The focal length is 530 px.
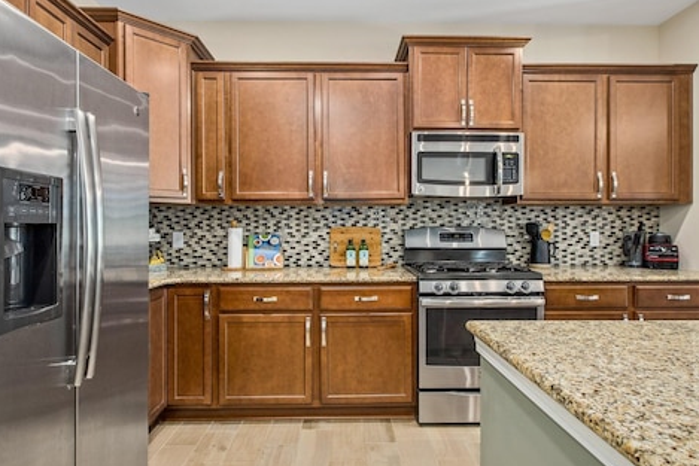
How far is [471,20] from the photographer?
3759mm

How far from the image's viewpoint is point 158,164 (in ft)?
10.3

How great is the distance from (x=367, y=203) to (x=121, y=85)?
6.22 feet

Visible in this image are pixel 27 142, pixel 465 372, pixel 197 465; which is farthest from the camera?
pixel 465 372

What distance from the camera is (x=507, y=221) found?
3876 mm

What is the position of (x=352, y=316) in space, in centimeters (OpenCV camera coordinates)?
(2, 50, 323)

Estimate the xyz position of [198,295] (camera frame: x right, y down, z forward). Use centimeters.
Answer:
(-91, 38, 321)

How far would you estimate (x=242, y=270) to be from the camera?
142 inches

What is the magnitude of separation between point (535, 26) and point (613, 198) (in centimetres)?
139

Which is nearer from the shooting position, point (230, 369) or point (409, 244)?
point (230, 369)

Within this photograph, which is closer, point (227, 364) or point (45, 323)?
point (45, 323)

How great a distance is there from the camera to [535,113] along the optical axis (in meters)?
3.57

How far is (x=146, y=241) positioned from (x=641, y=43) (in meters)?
3.79

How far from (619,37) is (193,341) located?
3707 millimetres

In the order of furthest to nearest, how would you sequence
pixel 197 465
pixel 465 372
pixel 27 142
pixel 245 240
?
pixel 245 240, pixel 465 372, pixel 197 465, pixel 27 142

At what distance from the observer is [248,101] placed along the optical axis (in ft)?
11.4

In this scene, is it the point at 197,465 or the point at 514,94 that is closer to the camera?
the point at 197,465

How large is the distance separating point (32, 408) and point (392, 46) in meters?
3.26

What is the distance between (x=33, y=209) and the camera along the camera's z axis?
4.50ft

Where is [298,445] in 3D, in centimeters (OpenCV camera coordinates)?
(-27, 115, 288)

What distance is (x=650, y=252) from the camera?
143 inches

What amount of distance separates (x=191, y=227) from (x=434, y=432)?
212 cm

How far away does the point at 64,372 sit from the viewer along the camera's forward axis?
5.03 feet
